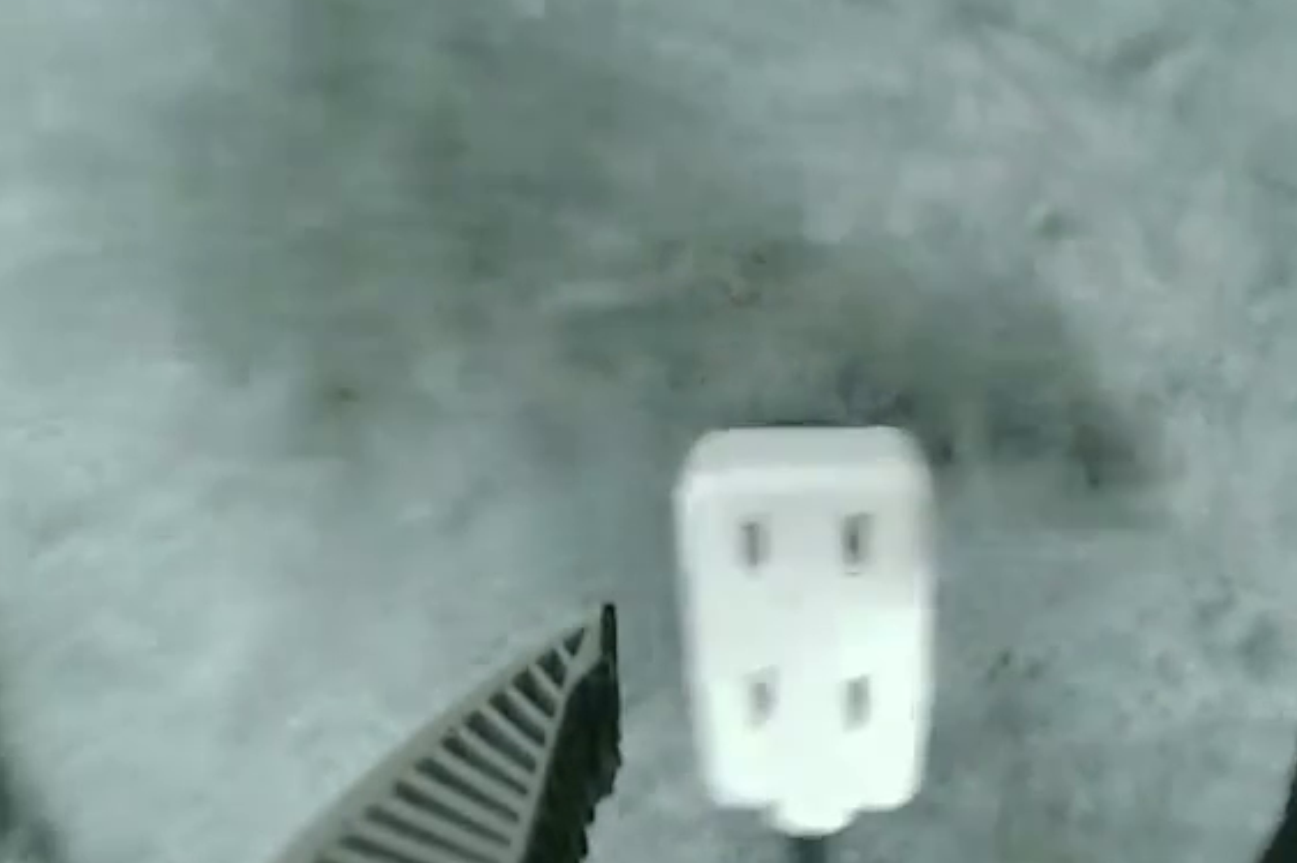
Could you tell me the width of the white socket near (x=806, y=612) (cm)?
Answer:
3.1
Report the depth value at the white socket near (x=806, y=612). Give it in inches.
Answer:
5.1
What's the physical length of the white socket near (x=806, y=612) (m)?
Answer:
0.055
